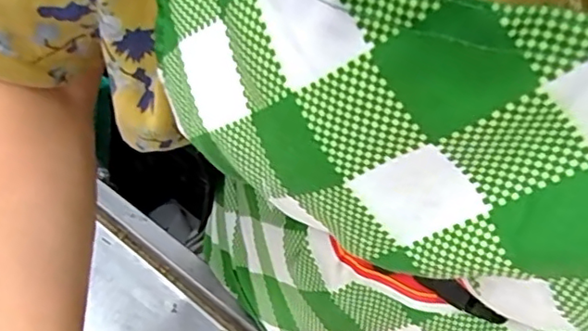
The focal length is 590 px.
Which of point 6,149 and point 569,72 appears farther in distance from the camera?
point 6,149

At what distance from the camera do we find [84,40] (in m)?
0.28

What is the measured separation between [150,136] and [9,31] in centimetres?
7.7

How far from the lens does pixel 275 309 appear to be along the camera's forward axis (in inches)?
13.60

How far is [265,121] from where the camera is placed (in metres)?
0.20

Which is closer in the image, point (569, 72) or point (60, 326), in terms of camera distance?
point (569, 72)

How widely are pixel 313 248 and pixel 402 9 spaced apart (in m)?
0.15

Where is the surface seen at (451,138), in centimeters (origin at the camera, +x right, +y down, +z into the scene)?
(4.1, -0.6, 16.8)

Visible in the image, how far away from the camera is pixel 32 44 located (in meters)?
0.27

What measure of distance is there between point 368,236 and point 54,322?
171mm

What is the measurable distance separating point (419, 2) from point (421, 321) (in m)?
0.16

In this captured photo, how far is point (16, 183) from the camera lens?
0.28 m

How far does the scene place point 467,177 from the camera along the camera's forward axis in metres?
0.18

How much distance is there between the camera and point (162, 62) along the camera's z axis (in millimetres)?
237

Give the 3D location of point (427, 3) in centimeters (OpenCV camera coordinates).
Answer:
(3.0, -3.7, 14.9)

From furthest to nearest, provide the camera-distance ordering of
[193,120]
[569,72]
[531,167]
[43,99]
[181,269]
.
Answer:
[181,269] > [43,99] > [193,120] > [531,167] > [569,72]

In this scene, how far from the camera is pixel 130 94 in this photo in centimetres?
26.3

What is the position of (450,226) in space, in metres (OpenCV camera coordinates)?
(0.047, 0.019, 0.187)

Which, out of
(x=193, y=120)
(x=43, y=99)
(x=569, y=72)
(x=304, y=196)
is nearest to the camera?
(x=569, y=72)

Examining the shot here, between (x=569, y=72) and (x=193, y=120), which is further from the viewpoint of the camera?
(x=193, y=120)

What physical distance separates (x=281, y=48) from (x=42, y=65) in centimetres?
15.8

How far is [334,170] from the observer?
0.603ft

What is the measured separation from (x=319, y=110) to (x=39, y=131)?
0.590 feet
